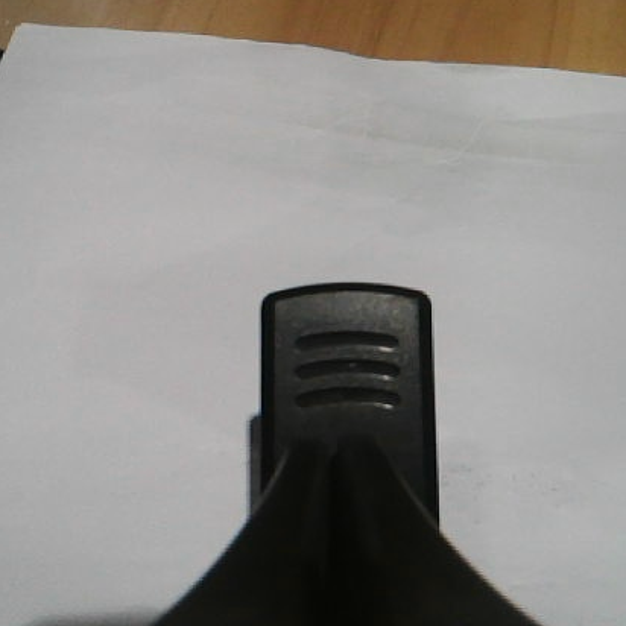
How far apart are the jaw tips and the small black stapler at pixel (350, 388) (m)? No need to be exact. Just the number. 0.02
